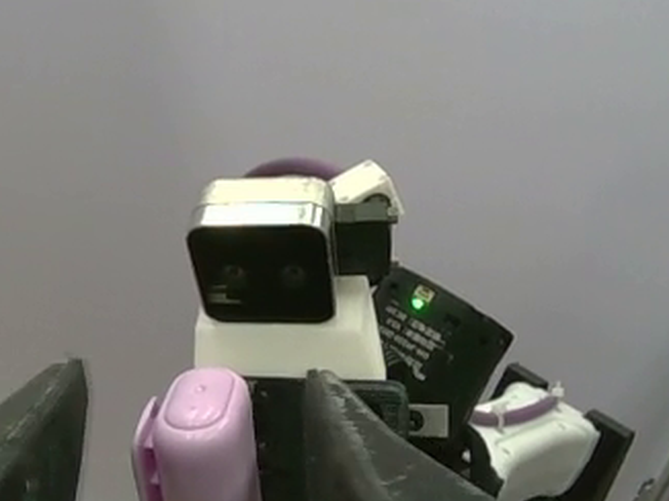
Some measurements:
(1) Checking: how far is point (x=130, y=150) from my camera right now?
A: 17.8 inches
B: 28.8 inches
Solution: B
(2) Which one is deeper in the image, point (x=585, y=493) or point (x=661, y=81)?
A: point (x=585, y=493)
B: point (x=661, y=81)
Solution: B
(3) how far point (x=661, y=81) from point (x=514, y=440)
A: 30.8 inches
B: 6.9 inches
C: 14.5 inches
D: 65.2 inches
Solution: C
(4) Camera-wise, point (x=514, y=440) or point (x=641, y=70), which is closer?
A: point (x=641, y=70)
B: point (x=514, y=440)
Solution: B
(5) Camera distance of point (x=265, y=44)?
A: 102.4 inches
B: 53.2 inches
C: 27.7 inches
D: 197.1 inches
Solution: C
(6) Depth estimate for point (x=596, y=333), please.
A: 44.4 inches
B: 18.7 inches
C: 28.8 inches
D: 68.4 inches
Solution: C
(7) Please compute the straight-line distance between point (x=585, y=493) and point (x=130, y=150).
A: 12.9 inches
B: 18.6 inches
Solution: B
